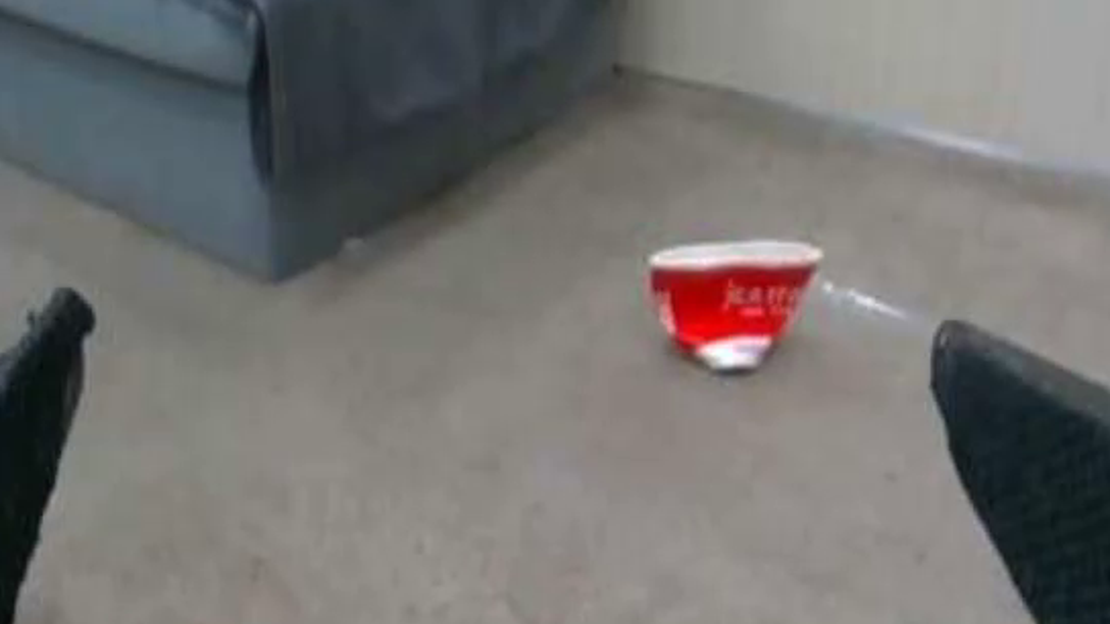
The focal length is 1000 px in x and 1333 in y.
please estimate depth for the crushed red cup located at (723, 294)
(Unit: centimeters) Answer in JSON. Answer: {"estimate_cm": 91.7}
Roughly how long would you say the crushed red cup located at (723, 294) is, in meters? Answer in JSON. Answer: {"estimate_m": 0.130}
